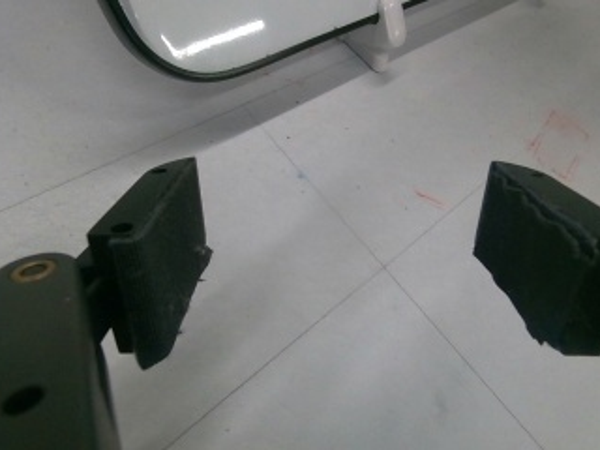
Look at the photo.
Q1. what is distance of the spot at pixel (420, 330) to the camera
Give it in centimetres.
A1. The depth is 14.8 centimetres.

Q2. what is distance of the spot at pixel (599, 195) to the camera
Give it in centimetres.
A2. The depth is 20.1 centimetres.

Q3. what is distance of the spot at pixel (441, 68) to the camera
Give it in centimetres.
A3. The depth is 22.2 centimetres.

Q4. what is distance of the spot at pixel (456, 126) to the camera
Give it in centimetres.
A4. The depth is 20.3 centimetres.

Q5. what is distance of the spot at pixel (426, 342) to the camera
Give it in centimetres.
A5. The depth is 14.7 centimetres.

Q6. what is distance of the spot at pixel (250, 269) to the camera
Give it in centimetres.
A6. The depth is 14.7 centimetres.

